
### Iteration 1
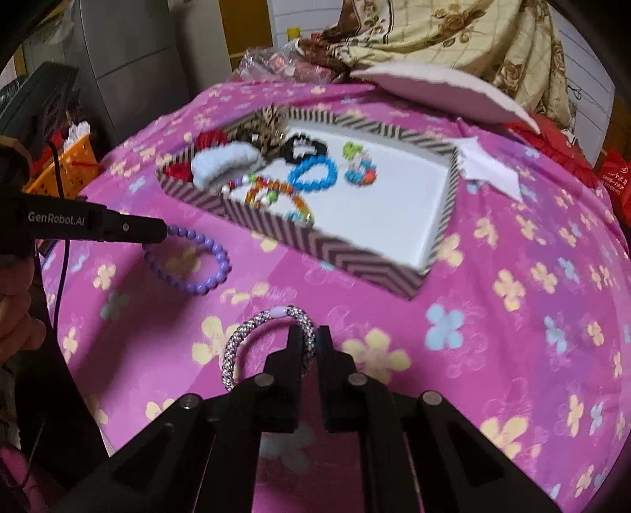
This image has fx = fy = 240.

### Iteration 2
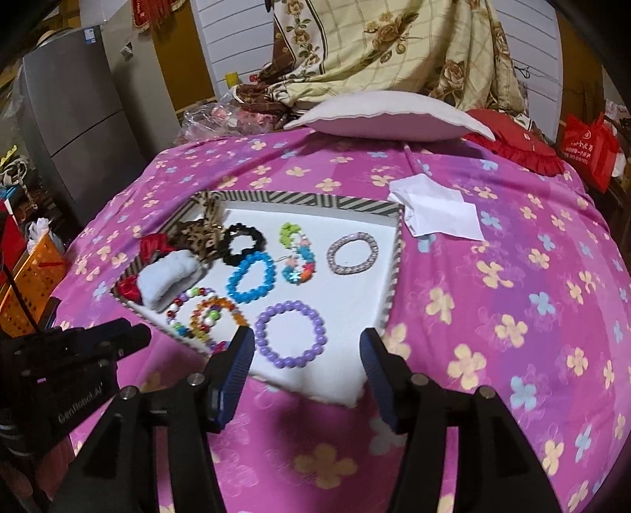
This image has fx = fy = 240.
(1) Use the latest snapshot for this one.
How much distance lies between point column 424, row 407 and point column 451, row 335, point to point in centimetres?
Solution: 16.3
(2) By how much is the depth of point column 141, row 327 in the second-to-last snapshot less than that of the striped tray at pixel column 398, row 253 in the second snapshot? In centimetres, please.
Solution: 4.7
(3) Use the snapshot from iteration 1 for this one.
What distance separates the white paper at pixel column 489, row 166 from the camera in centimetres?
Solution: 24.9
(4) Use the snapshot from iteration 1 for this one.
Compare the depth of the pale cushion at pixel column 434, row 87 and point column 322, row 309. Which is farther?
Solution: pale cushion at pixel column 434, row 87
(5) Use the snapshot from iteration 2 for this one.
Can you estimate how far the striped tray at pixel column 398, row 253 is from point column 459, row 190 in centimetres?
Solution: 23.7
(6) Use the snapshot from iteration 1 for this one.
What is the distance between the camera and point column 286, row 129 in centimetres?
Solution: 35.9
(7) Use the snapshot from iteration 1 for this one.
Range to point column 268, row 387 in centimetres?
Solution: 7.6
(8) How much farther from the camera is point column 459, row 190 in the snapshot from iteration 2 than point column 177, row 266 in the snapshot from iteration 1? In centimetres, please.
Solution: 12.3
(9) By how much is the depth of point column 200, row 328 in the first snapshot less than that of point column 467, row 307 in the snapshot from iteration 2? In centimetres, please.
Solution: 3.3
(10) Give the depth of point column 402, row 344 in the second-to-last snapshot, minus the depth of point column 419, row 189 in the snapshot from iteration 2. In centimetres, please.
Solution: -16.5
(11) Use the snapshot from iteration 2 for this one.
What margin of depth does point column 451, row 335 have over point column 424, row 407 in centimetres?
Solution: 12.9
